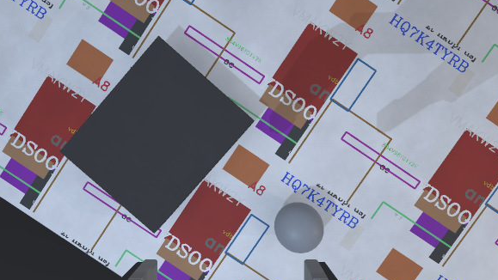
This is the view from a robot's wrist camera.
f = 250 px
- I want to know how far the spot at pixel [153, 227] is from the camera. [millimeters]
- 270 mm
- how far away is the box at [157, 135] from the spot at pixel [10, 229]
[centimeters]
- 70.4 cm
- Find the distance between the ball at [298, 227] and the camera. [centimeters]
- 25.5 cm
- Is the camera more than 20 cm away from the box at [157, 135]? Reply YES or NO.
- YES
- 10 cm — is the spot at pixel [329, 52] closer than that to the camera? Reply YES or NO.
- NO
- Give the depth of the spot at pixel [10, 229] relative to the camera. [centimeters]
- 65.3 cm
